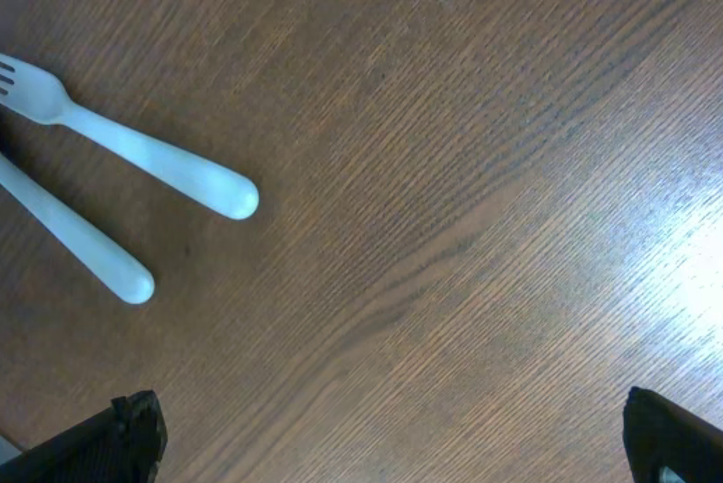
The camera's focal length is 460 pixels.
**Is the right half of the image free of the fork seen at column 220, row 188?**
Yes.

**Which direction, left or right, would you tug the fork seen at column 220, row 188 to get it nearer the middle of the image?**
Right.

